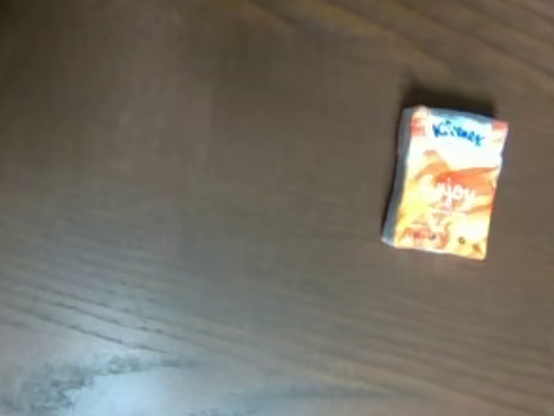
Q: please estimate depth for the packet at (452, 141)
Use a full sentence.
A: The distance between the lens and the packet at (452, 141) is 30.9 centimeters.
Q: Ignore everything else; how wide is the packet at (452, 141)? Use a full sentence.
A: The width of the packet at (452, 141) is 5.2 centimeters.
